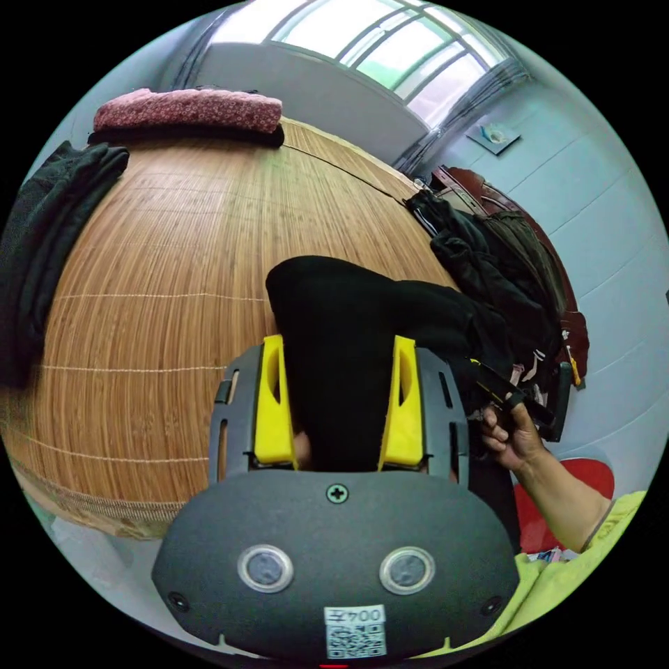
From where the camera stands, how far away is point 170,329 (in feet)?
0.455

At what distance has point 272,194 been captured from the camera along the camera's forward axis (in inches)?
11.32

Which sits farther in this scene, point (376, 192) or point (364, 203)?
point (376, 192)

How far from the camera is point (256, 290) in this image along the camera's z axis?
199 millimetres

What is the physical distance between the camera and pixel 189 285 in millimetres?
162

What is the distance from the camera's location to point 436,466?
6.7 centimetres

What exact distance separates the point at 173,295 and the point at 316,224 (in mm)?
254

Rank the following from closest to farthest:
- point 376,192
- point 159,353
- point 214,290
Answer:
point 159,353 < point 214,290 < point 376,192

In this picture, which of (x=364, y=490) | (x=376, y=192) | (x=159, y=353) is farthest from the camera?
(x=376, y=192)

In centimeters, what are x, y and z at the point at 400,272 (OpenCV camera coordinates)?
(13.4, -14.2, 38.1)

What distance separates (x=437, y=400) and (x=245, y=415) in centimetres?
9.9

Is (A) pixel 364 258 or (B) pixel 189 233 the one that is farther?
(A) pixel 364 258

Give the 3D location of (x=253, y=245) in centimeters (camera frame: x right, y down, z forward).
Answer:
(-10.6, -12.3, 22.2)

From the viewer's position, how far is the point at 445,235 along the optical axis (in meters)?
0.661

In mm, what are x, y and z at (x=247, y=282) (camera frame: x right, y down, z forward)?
(-98, -65, 197)

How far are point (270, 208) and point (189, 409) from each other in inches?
12.04

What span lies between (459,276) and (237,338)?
0.712 m

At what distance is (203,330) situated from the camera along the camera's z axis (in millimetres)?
155

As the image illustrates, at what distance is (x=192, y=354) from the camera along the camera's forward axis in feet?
0.467

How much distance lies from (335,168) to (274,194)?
0.413m

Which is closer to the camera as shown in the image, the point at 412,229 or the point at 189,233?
the point at 189,233

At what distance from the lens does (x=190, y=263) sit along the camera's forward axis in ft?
0.558

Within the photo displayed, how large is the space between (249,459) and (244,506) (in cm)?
2.3
